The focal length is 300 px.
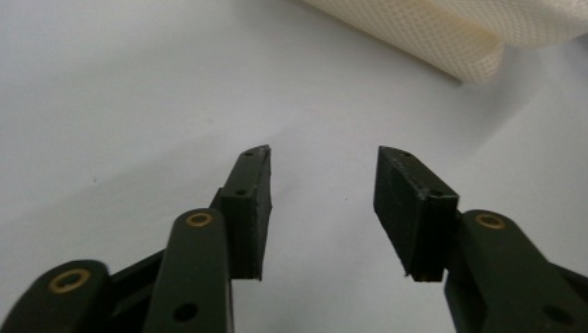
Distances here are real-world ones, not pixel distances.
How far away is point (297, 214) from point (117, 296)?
97mm

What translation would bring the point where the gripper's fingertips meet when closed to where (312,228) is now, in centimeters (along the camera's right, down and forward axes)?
(-0.1, 2.9, 4.0)

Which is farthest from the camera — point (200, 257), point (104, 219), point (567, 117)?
point (567, 117)

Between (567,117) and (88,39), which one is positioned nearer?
(88,39)

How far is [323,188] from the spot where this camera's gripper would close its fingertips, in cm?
5.1

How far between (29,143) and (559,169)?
32.6cm

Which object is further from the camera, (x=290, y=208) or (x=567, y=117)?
(x=567, y=117)

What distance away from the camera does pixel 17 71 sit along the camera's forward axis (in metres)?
0.142

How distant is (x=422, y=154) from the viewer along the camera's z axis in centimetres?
18.9

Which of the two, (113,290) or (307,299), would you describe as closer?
(113,290)

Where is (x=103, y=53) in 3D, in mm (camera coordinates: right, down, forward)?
(-99, -59, 155)

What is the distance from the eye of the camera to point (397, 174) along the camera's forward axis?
8.7 cm

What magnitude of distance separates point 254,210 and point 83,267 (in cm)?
3.7

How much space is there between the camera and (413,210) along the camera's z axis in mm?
77

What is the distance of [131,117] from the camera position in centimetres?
14.7

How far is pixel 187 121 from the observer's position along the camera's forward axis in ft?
0.505

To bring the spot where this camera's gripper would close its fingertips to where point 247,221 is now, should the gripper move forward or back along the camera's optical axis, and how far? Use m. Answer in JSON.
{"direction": "back", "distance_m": 0.036}

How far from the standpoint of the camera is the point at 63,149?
13.4cm

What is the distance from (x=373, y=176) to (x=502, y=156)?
10.8 cm

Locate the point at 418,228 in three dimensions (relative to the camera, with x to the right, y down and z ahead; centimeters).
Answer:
(3.1, 1.5, 7.5)

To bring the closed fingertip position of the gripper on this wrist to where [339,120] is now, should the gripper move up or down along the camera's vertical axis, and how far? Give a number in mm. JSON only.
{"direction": "up", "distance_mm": 30}

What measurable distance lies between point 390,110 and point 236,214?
0.149 m

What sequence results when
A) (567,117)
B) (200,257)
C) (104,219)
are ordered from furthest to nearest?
(567,117) > (104,219) > (200,257)

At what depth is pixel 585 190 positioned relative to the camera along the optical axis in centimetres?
22.2

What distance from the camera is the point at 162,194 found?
0.454ft

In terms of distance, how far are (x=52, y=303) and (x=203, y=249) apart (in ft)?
0.087

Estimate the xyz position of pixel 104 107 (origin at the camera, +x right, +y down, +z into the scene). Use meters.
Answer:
(-0.092, -0.029, 0.145)
